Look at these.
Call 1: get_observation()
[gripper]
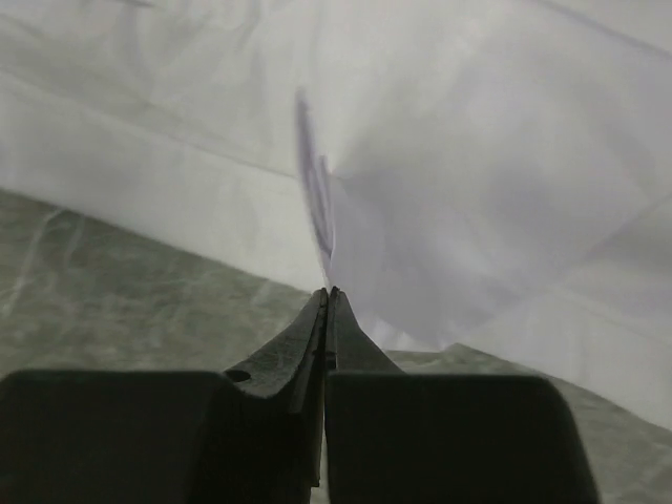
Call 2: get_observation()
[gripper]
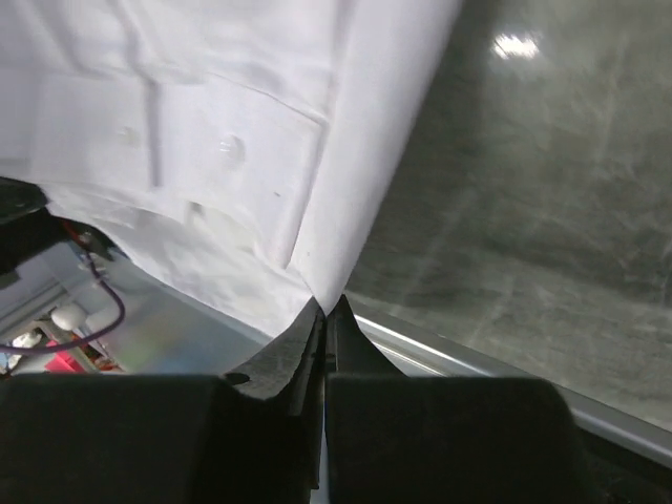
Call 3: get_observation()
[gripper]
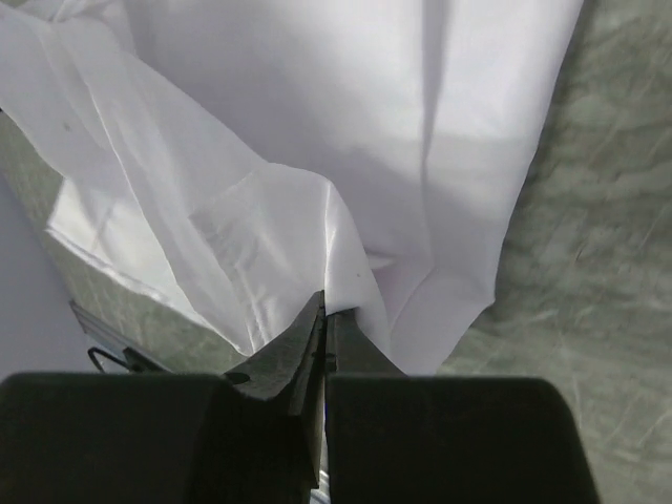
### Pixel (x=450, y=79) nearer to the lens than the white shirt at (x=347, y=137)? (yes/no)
yes

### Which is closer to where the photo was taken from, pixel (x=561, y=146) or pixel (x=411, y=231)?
That would be pixel (x=561, y=146).

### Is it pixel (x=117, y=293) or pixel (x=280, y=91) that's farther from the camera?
That's pixel (x=117, y=293).

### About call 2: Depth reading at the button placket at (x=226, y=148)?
Somewhere near 7.7 inches.

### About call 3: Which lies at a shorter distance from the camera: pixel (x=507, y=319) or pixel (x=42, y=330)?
Pixel (x=507, y=319), I think.

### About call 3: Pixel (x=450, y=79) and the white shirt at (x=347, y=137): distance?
My estimate is 2.1 inches.

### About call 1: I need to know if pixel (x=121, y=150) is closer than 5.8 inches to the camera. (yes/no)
no

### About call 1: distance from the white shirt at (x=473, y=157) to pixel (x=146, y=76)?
Just about 9.5 inches.

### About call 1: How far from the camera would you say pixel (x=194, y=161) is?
12.2 inches, roughly.

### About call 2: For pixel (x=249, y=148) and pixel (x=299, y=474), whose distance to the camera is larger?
pixel (x=249, y=148)

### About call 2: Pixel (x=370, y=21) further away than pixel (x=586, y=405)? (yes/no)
no

